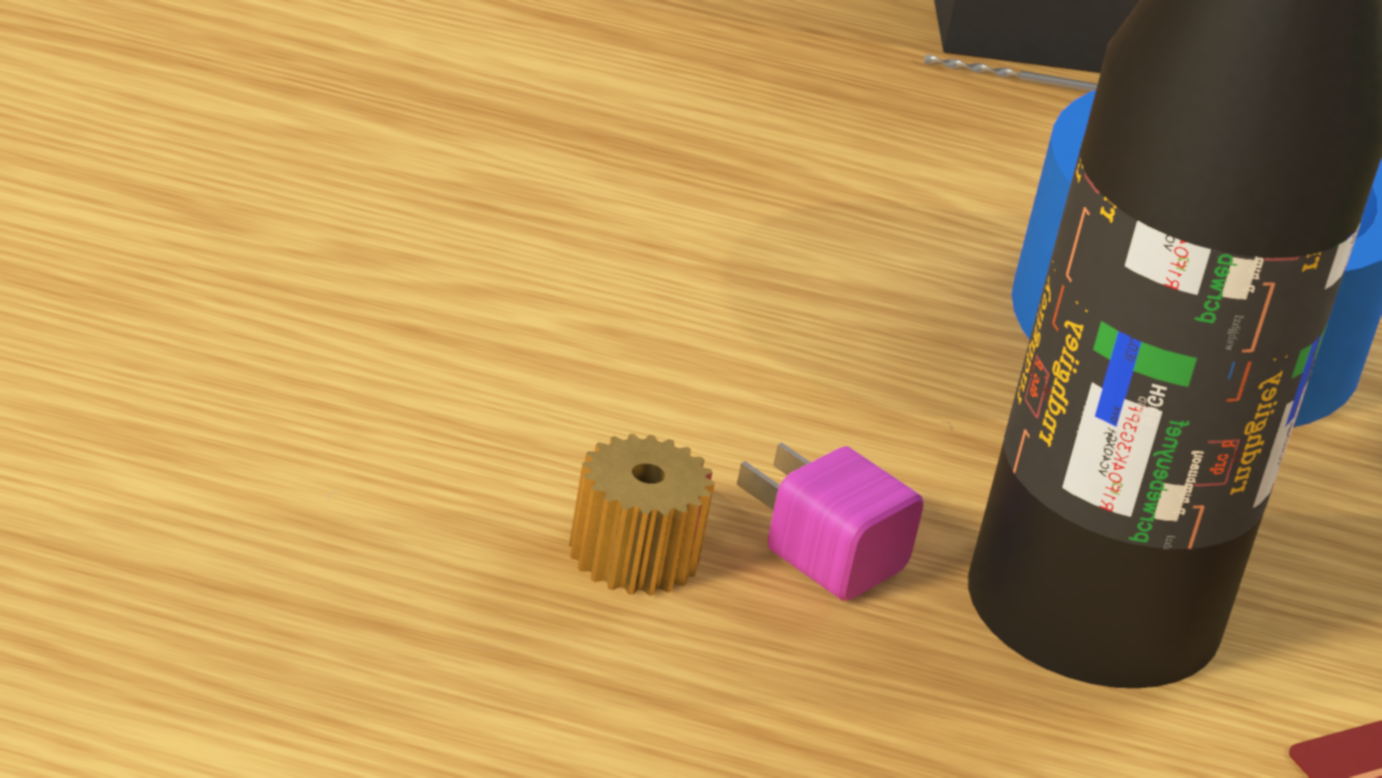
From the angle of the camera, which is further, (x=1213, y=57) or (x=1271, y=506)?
(x=1271, y=506)

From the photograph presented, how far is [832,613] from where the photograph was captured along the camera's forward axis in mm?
669

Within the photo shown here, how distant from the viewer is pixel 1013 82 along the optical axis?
891 millimetres

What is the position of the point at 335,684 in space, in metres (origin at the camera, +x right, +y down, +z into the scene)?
(-0.075, 0.062, 0.624)

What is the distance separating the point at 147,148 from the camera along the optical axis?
2.577 ft

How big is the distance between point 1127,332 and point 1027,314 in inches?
6.34

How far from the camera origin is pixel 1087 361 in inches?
24.58

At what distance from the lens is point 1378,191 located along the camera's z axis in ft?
2.52

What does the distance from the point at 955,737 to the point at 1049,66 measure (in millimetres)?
318

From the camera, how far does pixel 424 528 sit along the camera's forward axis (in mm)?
671

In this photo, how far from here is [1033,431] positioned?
64.5 centimetres

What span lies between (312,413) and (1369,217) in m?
0.28

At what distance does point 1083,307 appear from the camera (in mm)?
621

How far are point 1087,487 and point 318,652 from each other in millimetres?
168

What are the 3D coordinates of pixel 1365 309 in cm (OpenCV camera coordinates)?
(17.0, -2.0, 74.9)

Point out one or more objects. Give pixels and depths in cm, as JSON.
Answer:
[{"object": "charger", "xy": [837, 517], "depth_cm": 66.3}]

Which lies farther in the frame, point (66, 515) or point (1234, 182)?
point (66, 515)

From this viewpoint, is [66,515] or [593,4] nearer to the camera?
[66,515]
